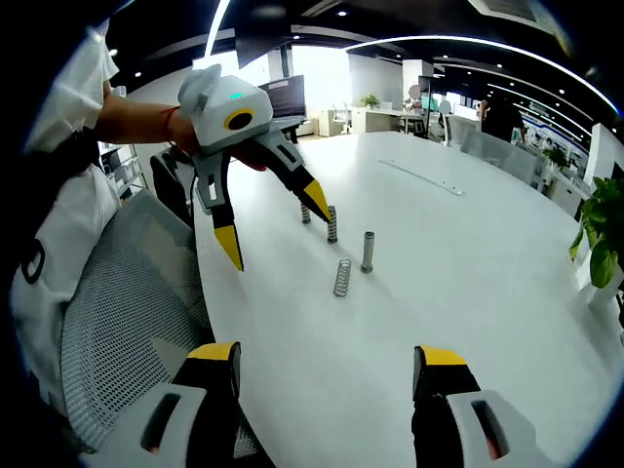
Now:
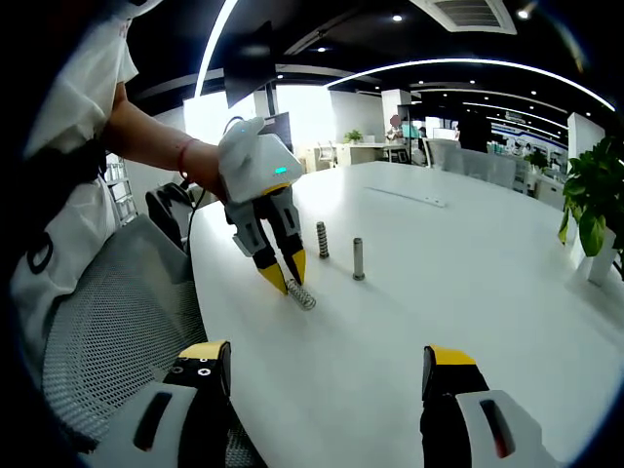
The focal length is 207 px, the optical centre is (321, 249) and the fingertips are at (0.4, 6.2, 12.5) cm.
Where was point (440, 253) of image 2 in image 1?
[450, 250]
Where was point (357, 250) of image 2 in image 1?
[368, 244]
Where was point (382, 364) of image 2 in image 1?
[382, 367]
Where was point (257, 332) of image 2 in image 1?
[264, 326]
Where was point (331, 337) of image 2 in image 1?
[335, 335]
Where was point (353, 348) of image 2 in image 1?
[356, 349]
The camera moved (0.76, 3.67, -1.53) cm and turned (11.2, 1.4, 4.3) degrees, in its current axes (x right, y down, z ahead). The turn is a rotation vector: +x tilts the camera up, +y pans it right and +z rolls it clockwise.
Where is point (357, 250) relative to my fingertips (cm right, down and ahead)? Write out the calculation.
Same point in image 1: (368, 244)
Lens distortion: small
With the camera's turn undone = (368, 244) rotated by (-11.2, -1.4, -4.3) degrees = (364, 281)
Disparity in y = 281 - 250 = 31 px
Pixels from centre = 281 - 249 = 32 px
Depth = (focal length * move down - pixels from centre * move ahead) / disparity = (207 * 3.67 - 32 * (-1.53)) / 31 = (759.69 - (-48.96)) / 31 = 808.65 / 31 = 26.1 cm
Right of the camera = (x - centre x) * depth / focal length = (357 - 321) * 26.1 / 207 = 4.5 cm
Down from the camera = (y - centre y) * depth / focal length = (250 - 249) * 26.1 / 207 = 0.1 cm
From the fingertips = (right, down, depth) - fingertips = (4.5, 0.1, 26.1) - (0.4, 6.2, 12.5) = (4.1, -6.1, 13.6) cm
Is that point where the fingertips would close? no
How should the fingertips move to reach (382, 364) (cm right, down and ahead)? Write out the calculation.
Same point in image 1: (382, 367)
Lens distortion: too large to triangulate
Depth ≈ 16.4 cm
Right of the camera ≈ 5.6 cm
Down from the camera ≈ 10.6 cm
From the fingertips = (right, down, depth) - fingertips = (5.6, 10.6, 16.4) - (0.4, 6.2, 12.5) = (5.2, 4.4, 3.9) cm
Is that point where the fingertips would close? no
